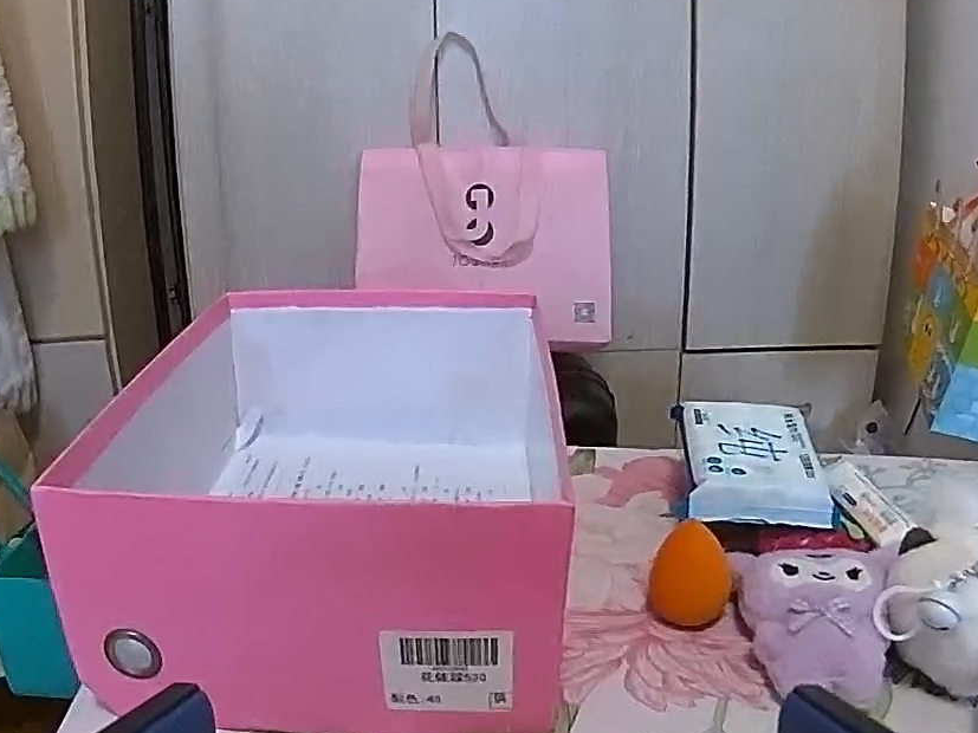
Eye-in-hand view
Prompt: which is wider irl, the pink cardboard box near (322,517) or the orange egg-shaped sponge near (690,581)?
Response: The pink cardboard box.

Prompt: Does the orange egg-shaped sponge appear to the left or to the right of the pink cardboard box near (322,517) in the frame?
Response: Right.

Prompt: Horizontal position check: is the purple plush right or left of the pink cardboard box near (322,517) in the image?
Response: Right.

